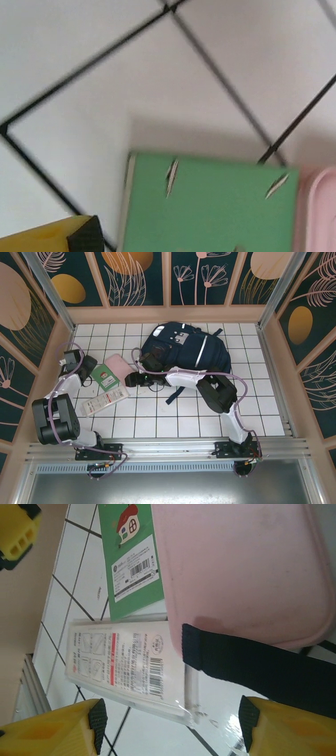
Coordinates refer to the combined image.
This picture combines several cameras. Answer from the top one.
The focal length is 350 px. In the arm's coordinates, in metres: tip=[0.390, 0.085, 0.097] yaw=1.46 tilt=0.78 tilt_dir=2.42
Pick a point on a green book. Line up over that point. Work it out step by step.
Green book: pixel (202, 239)
Spot straight below the gripper: (143, 206)
Offset right in the image ≈ 0.028 m
Offset up in the image ≈ -0.017 m
Image right, in the arm's axes = (cos(yaw), sin(yaw)) = (cos(1.46), sin(1.46)) = (0.111, 0.994)
Image up, in the arm's axes = (-sin(yaw), cos(yaw)) = (-0.994, 0.111)
Move = offset right · image right + offset up · image up = 0.028 · (0.111, 0.994) + (-0.017) · (-0.994, 0.111) = (0.020, 0.026) m
Goal = tip + move = (0.390, 0.085) + (0.020, 0.026) = (0.410, 0.111) m
Distance to move = √(0.020² + 0.026²) = 0.033 m
Lined up before the move (within 0.02 m)? 0.033 ≥ 0.02, so no
